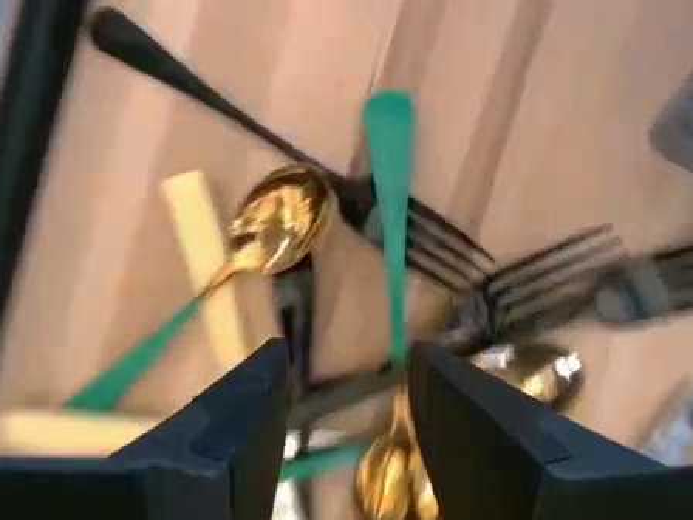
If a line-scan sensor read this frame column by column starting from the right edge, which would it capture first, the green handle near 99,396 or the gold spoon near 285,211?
the gold spoon
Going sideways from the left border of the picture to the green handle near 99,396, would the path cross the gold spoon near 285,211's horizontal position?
no
